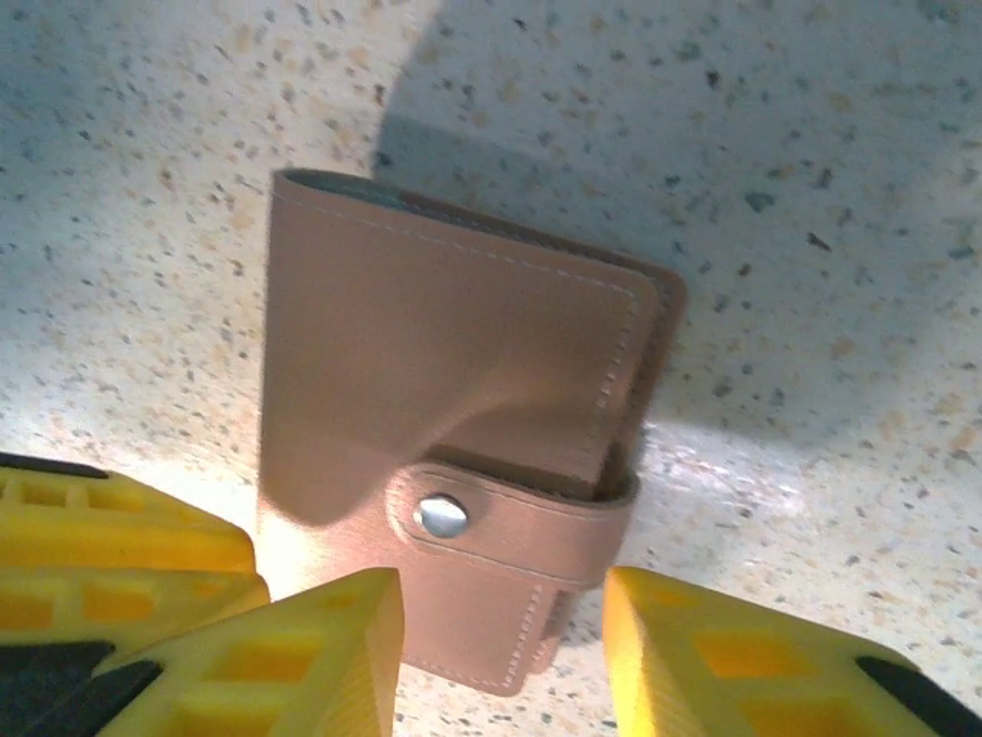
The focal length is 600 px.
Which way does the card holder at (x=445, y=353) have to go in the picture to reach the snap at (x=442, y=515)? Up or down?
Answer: Down.
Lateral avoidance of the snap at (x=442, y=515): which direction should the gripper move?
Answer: Right.
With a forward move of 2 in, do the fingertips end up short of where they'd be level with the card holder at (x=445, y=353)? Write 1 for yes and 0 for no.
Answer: 0
